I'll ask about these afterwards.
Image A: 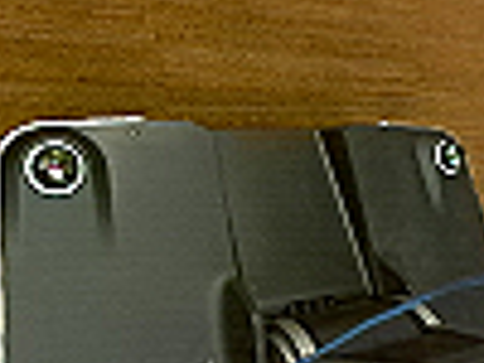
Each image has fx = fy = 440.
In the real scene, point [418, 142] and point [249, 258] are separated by 12.8 in, point to point.
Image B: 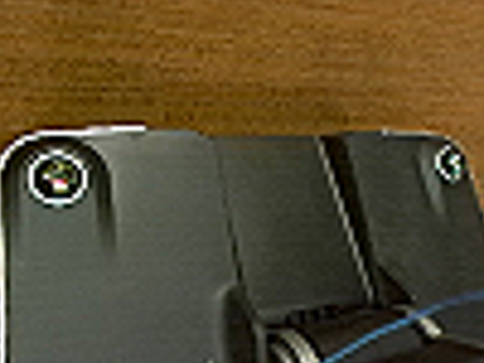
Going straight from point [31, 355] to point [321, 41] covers 30.5 in.
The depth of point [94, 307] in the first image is 17.2 in.
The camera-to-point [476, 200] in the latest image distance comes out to 26.0 in.
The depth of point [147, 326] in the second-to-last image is 17.4 in.
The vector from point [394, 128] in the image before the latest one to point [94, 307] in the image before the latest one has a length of 18.7 in.
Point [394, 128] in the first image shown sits 25.5 in from the camera.
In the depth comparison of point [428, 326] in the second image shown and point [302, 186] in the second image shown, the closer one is point [428, 326] in the second image shown.
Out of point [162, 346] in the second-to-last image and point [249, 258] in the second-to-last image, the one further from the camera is point [249, 258] in the second-to-last image.
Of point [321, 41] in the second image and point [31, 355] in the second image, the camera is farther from point [321, 41] in the second image.
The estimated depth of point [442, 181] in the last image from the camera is 25.4 in.
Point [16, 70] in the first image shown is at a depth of 26.8 in.
